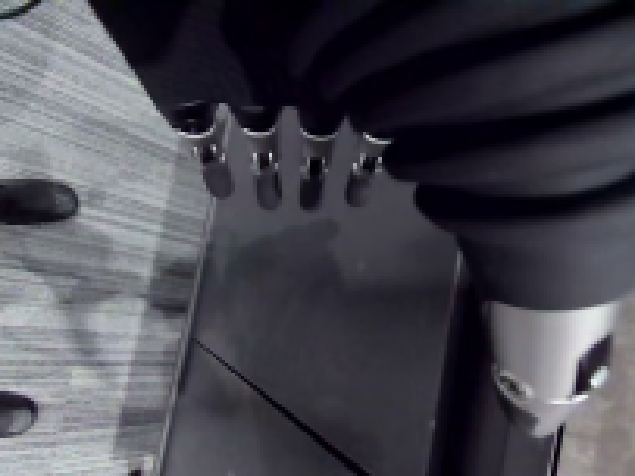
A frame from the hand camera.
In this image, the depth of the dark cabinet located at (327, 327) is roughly 19 cm.
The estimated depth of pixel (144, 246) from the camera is 57 cm.
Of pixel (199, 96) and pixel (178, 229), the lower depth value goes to pixel (199, 96).
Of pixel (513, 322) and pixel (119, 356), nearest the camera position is pixel (513, 322).
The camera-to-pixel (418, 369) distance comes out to 14 cm.
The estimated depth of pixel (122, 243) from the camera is 54 cm.
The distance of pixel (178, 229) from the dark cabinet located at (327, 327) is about 52 cm.
